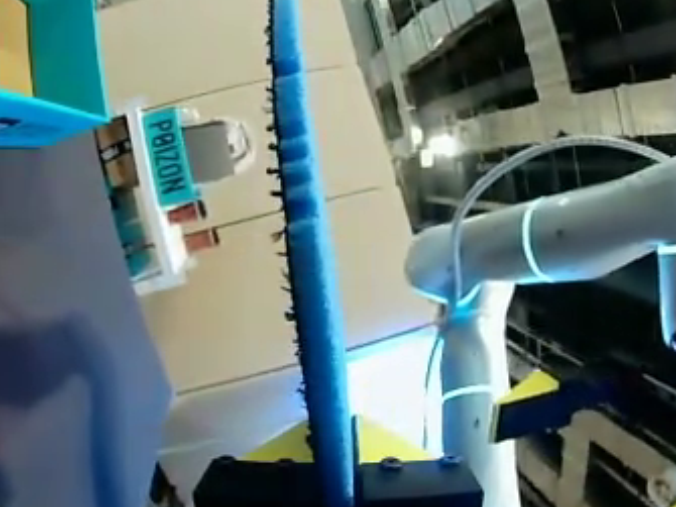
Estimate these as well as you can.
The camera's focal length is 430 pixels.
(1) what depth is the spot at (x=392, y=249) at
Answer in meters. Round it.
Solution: 2.35 meters from the camera.
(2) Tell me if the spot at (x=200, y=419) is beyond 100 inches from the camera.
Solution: No.
